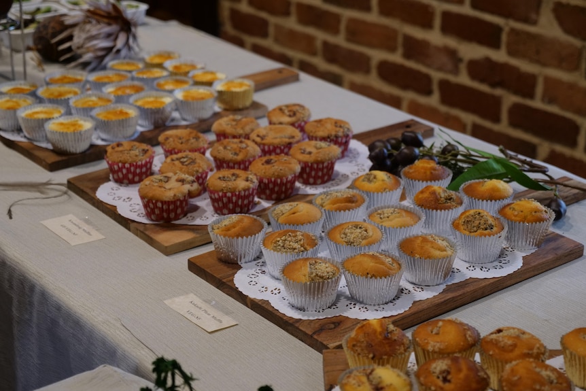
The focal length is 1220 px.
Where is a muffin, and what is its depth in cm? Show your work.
Position in the image: (377, 345)
Edge pixels: (342, 341), (412, 349)
Size in the image = √((412 − 342)² + (349 − 341)²) = 70 px
True size ≈ 7.0 cm
Depth = focal length × true size ÷ size in the image = 1220 × 7.0 ÷ 70 = 122.0 cm
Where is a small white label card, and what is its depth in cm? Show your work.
Position in the image: (200, 313)
Edge pixels: (165, 300), (237, 324)
Size in the image = √((237 − 165)² + (324 − 300)²) = 76 px
True size ≈ 8.6 cm
Depth = focal length × true size ÷ size in the image = 1220 × 8.6 ÷ 76 = 138.1 cm
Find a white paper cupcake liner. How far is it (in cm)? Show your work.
Position in the image: (236, 243)
Edge pixels: (211, 241), (260, 245)
Size in the image = √((260 − 211)² + (245 − 241)²) = 49 px
True size ≈ 5.8 cm
Depth = focal length × true size ÷ size in the image = 1220 × 5.8 ÷ 49 = 144.4 cm
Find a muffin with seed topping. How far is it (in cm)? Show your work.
Position in the image: (287, 248)
Edge pixels: (264, 256), (317, 237)
Size in the image = √((317 − 264)² + (256 − 237)²) = 56 px
True size ≈ 6.6 cm
Depth = focal length × true size ÷ size in the image = 1220 × 6.6 ÷ 56 = 143.8 cm
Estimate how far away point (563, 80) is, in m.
2.240
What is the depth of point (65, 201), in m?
1.675
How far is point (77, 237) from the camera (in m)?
1.552
